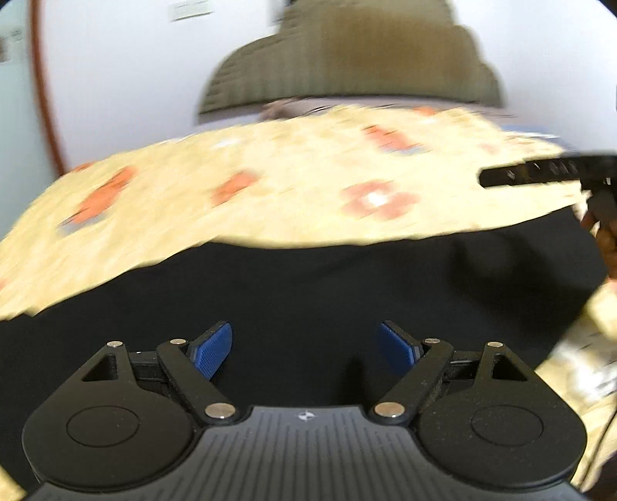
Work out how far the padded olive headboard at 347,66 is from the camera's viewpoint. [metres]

Roughly 1.190 metres from the viewpoint.

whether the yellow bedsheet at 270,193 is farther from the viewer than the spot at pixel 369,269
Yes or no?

yes

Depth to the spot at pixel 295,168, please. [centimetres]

Close to 43.7 centimetres.

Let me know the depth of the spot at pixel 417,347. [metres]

About 0.102 metres from the camera.

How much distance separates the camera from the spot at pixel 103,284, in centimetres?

21.6 centimetres, roughly.

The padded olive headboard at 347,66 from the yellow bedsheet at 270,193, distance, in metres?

Around 1.216 metres.

